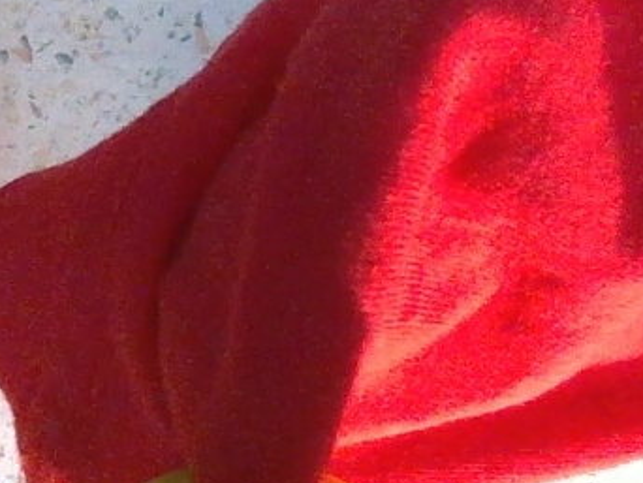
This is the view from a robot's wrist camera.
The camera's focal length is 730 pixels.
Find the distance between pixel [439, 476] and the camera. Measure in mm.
Approximately 131 mm

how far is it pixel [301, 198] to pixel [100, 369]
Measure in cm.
Approximately 4.7 cm

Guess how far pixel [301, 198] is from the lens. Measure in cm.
Approximately 8.4 cm

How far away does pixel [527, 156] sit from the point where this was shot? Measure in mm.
Approximately 99 mm

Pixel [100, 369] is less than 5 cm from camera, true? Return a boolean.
False

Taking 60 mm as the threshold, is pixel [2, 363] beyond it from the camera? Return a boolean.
True

